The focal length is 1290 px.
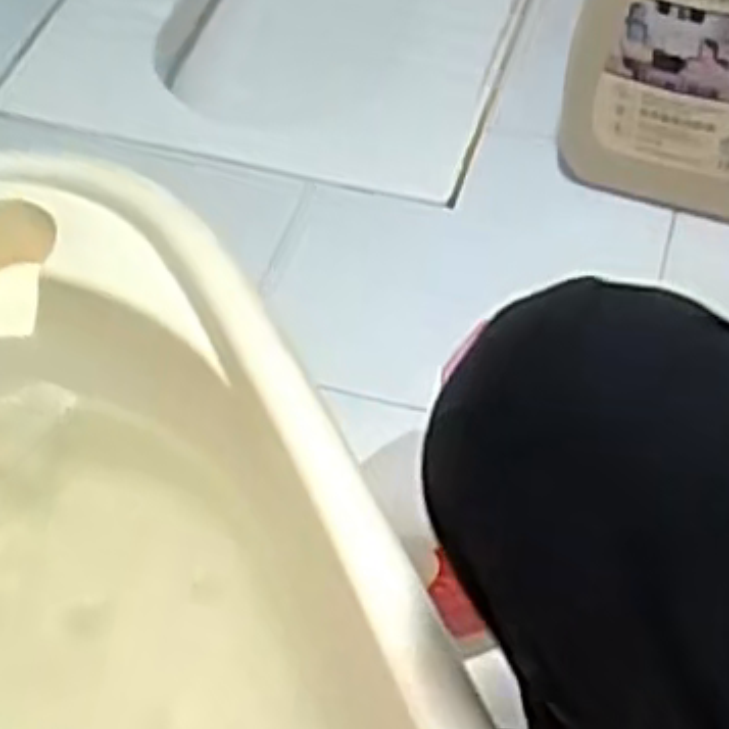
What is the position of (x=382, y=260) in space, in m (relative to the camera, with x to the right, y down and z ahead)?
(0.015, -0.085, 1.053)

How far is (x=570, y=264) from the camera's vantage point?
1.06m

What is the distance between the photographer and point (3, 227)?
2.600 feet

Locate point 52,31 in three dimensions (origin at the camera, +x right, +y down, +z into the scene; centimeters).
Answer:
(-27.0, -28.8, 110.6)

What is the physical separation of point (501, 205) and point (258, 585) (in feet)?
1.28

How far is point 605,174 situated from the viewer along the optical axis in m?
1.02

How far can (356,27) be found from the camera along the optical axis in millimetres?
1337

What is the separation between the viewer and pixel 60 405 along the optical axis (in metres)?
0.81

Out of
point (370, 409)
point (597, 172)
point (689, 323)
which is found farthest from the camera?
point (597, 172)

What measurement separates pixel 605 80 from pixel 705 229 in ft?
0.55

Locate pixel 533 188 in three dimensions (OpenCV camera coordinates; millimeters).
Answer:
(137, -142, 1035)

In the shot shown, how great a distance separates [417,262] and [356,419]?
0.20m

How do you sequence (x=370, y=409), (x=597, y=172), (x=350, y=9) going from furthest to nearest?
(x=350, y=9) > (x=597, y=172) > (x=370, y=409)

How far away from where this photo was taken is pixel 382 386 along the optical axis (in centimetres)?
106.2

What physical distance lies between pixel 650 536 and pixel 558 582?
3.3 cm

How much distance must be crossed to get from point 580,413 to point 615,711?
0.318 feet

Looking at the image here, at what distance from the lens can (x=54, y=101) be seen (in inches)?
43.53

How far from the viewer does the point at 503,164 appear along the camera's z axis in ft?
3.38

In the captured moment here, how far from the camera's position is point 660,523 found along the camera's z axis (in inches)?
16.47

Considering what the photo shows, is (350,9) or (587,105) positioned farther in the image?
(350,9)

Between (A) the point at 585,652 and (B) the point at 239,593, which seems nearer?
(A) the point at 585,652

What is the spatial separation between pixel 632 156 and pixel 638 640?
62.8 cm

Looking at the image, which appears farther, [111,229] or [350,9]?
[350,9]
